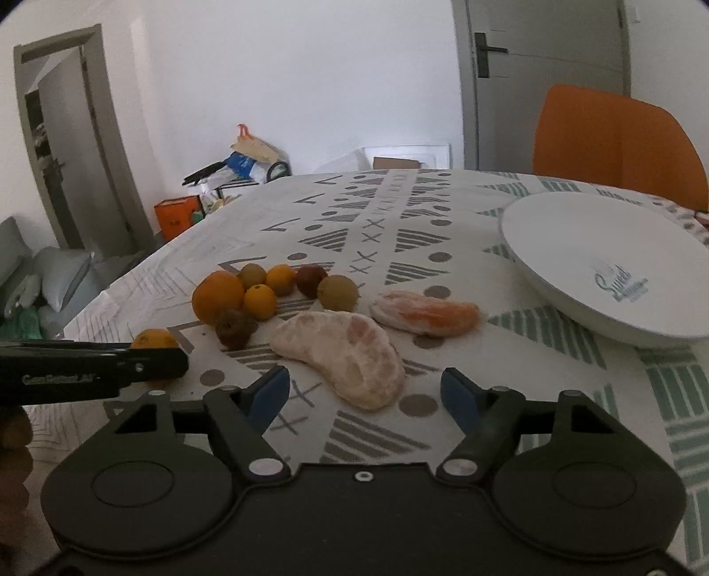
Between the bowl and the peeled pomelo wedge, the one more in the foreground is the peeled pomelo wedge.
